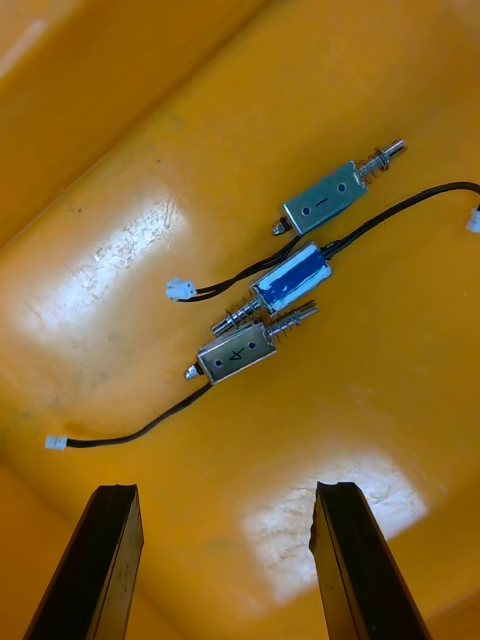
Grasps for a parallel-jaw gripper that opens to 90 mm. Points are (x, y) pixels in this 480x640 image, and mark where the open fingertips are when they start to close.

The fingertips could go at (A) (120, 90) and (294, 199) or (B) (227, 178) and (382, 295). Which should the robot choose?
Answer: B

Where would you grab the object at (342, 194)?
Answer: [[216, 218], [376, 310]]

